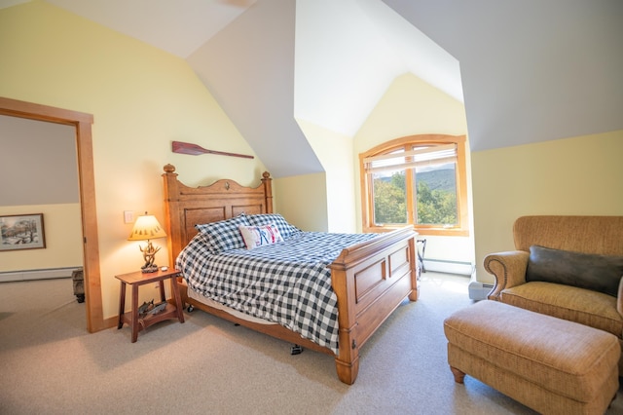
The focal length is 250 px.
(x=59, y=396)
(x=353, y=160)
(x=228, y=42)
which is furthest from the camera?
(x=353, y=160)

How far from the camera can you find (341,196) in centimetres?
427

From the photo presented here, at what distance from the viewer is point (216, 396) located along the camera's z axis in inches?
62.7

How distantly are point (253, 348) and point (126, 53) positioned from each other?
10.8 feet

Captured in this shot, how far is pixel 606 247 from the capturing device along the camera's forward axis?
79.3 inches

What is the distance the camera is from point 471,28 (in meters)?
1.91

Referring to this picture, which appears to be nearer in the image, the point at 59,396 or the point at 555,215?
the point at 59,396

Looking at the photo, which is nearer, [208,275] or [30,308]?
[208,275]

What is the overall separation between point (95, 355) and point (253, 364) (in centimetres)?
136

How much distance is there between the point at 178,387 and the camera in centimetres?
168

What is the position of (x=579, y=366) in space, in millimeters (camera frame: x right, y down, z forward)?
(1188, 705, 1126)

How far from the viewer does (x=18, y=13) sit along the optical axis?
2164 millimetres

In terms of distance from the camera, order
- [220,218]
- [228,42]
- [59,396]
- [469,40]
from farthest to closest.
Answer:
[220,218] → [228,42] → [469,40] → [59,396]

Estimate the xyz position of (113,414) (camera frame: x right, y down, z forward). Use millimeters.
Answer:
(-1153, 1204, 1479)

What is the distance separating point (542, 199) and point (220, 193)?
3.63 m

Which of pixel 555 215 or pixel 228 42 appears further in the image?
pixel 228 42

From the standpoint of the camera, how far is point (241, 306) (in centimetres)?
214

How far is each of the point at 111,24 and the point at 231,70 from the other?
119 centimetres

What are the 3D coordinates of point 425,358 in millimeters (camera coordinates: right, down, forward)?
(847, 1114, 1883)

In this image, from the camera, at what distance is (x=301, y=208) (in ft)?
13.8

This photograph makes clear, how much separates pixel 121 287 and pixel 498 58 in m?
3.96

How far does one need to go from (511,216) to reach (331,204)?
2.25 meters

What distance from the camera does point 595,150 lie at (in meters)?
2.22
